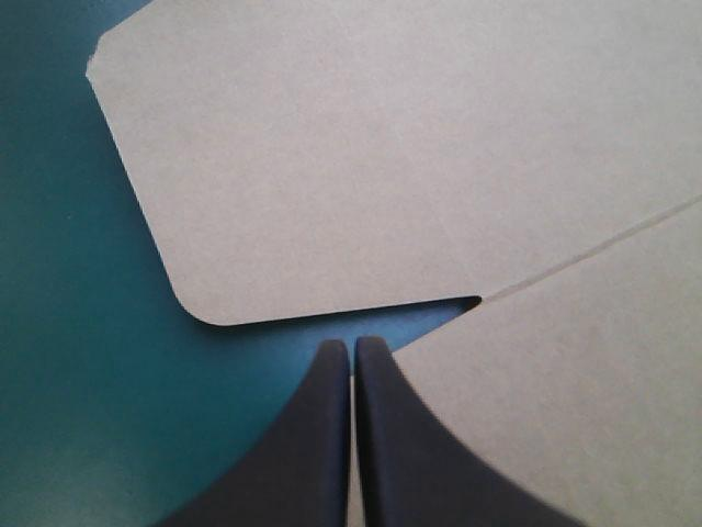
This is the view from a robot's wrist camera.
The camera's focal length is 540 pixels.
1. Determine the left-right offset of the cover at (x=296, y=176) from the fingertips. Answer in cm. Answer in JSON. Positive means right.
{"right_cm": -2.0}
2. In gripper coordinates, how is the rounded lid wing at (x=362, y=166) offset from the fingertips, in cm? Answer in JSON. Count right and up and forward as positive.
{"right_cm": 0.6, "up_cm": 2.1, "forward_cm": 11.3}
3. In the gripper's frame of reference, is the cover at (x=296, y=176) up or down from the jaws' axis, and how much, in cm? Answer in JSON. Use signs: + is up.
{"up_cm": 1.8}
